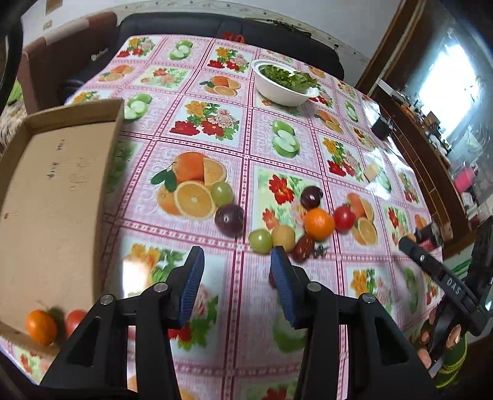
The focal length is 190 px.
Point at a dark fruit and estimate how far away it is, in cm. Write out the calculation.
Position in the image: (228, 218)
Edge pixels: (228, 236), (229, 204)
Size in the image = √((229 - 228)² + (236 - 204)²) = 32 px
True size ≈ 3.0 cm
Distance from the camera = focal length · true size / size in the image = 190 · 3.0 / 32 = 17.8 cm
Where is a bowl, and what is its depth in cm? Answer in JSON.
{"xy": [269, 89], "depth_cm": 30.3}
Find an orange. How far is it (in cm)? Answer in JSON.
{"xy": [319, 222], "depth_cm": 18.5}
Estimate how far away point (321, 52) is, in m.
1.031
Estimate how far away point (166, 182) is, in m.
0.197
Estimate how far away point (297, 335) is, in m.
0.142
